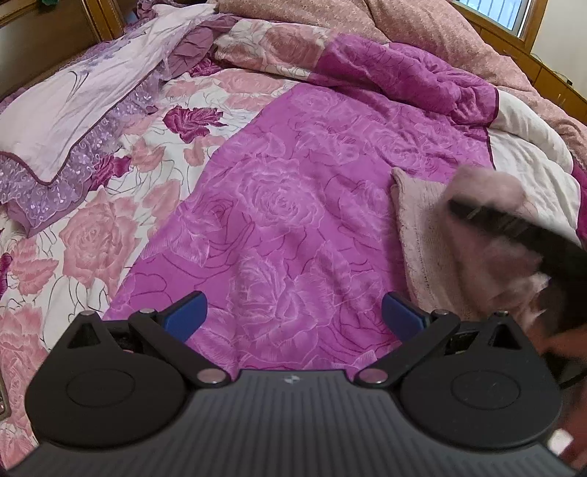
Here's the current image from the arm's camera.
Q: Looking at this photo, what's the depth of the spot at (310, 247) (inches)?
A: 9.8
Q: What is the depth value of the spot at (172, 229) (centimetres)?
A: 24.4
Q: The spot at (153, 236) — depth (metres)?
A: 0.234
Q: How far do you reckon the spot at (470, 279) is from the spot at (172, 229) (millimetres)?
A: 279
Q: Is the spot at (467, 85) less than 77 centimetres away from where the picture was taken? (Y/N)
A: Y.
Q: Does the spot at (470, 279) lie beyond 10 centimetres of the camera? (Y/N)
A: Y.
